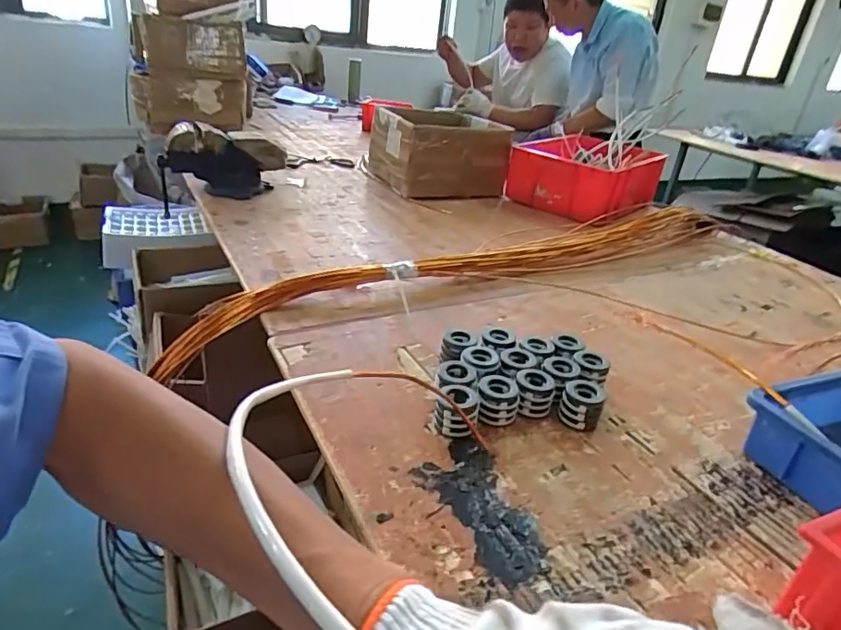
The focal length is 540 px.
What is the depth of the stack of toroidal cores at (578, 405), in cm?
64.3
